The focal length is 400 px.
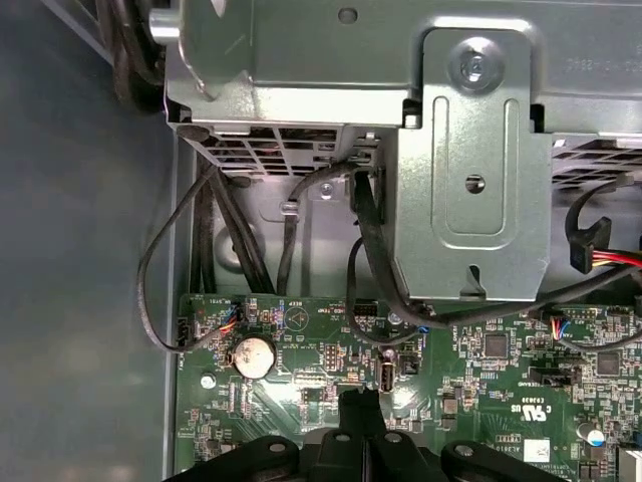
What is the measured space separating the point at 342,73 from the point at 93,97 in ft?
0.26

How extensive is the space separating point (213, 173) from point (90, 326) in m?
0.10

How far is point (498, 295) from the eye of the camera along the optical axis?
12.1 cm

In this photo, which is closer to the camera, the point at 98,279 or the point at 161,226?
the point at 98,279

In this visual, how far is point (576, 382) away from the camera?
20.0 centimetres

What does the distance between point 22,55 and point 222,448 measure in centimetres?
18.3

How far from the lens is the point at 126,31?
4.33 inches

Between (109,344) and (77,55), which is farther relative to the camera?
(109,344)

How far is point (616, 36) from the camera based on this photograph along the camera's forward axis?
0.12 m

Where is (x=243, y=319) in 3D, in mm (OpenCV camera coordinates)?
(-37, 35, 197)

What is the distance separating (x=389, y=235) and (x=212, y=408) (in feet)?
0.45

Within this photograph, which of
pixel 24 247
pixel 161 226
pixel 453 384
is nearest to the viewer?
pixel 24 247

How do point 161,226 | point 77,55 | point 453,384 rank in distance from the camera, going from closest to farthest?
point 77,55 → point 161,226 → point 453,384

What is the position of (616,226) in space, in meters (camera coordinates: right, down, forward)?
(0.163, -0.012, 0.215)

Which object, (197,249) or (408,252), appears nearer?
(408,252)

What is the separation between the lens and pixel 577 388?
0.20 meters

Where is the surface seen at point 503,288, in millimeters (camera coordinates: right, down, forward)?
(56, 12, 121)

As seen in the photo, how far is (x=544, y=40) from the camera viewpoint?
0.12 m

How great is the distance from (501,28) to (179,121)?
0.10 m

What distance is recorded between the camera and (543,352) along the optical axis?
0.662 feet

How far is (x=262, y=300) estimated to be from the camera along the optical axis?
0.20m

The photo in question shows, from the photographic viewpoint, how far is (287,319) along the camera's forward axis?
7.97 inches

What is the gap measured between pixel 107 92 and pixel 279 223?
108 mm
